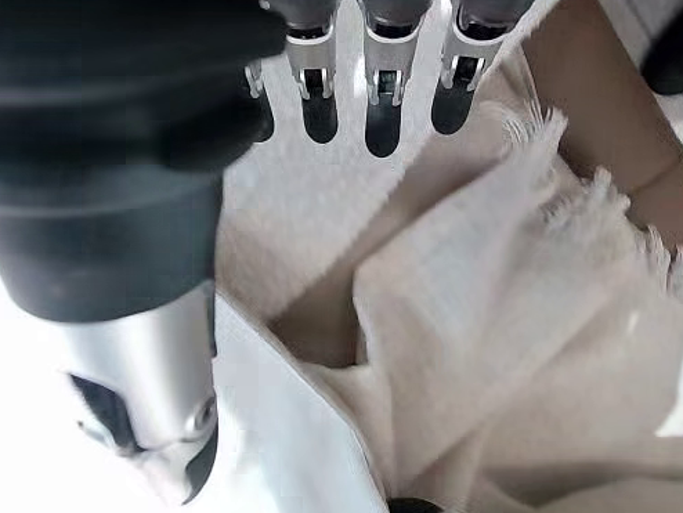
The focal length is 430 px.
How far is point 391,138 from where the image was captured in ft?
0.577

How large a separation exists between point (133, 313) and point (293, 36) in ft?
0.307

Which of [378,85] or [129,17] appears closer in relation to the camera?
[129,17]

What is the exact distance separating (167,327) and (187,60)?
4.6 centimetres

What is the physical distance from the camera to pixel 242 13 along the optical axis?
6.5cm

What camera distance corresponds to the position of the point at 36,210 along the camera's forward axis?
66 millimetres

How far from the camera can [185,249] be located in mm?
76

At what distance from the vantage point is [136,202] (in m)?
0.068

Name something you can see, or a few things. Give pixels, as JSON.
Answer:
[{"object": "beige fringed throw", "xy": [527, 354]}]

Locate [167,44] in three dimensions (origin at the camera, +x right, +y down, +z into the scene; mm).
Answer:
(-24, -29, 60)

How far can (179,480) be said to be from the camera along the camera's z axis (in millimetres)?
98

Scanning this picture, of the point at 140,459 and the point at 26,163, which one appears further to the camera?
the point at 140,459

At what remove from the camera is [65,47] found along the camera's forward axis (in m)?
0.055

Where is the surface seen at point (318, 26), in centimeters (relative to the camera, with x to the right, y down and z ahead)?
(-0.6, -6.6, 12.5)

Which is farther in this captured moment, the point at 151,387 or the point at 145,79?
the point at 151,387

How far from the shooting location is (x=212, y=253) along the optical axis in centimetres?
8.1

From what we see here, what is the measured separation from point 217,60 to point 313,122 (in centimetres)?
10.4

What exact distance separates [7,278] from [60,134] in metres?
0.030
